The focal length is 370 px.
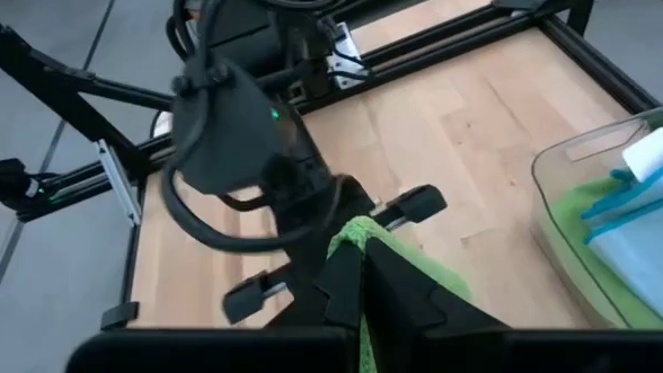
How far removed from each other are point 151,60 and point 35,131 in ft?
3.273

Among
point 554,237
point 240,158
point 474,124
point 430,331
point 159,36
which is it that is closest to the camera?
point 430,331

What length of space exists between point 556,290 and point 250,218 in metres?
0.397

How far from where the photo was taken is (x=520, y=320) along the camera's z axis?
371 millimetres

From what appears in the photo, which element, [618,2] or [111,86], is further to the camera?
[618,2]

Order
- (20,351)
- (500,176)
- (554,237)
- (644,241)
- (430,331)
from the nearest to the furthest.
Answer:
(430,331) < (644,241) < (554,237) < (500,176) < (20,351)

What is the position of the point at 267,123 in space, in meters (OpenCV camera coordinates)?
(-0.034, -0.033, 0.193)

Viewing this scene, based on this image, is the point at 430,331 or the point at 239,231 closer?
the point at 430,331

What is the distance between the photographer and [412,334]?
62 millimetres

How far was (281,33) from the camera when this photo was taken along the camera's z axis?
0.259 metres

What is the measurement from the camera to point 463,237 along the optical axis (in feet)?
1.435

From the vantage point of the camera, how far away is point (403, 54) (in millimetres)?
630

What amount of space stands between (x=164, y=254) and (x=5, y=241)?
7.551ft

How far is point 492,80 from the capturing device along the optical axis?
0.561 meters

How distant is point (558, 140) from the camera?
473mm

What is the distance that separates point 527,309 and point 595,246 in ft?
0.296

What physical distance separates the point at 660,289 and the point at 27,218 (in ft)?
3.102

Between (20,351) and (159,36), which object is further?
(159,36)

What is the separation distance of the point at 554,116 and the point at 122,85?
2.029ft

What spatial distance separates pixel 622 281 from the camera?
1.066 ft

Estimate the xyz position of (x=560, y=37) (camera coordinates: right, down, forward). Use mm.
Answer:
(343, -223, 552)

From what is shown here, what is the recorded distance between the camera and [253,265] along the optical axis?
498 mm

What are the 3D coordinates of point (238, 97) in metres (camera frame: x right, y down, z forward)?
(-0.050, -0.048, 0.195)
